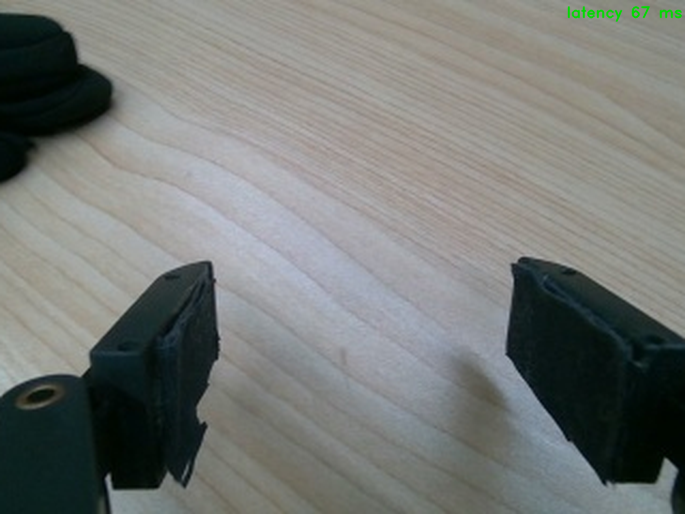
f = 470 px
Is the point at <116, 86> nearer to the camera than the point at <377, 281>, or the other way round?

The point at <377, 281>

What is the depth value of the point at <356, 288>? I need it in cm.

~12.6 centimetres

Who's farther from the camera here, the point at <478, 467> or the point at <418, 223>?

The point at <418, 223>

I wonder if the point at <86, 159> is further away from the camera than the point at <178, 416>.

Yep

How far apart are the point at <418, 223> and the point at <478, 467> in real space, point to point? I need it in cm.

~6.6 centimetres

